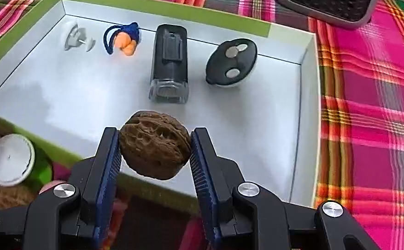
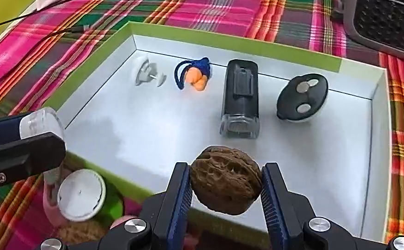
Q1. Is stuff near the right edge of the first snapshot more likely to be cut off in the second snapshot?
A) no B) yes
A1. B)

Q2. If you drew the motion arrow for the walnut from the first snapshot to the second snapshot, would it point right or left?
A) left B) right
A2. B)

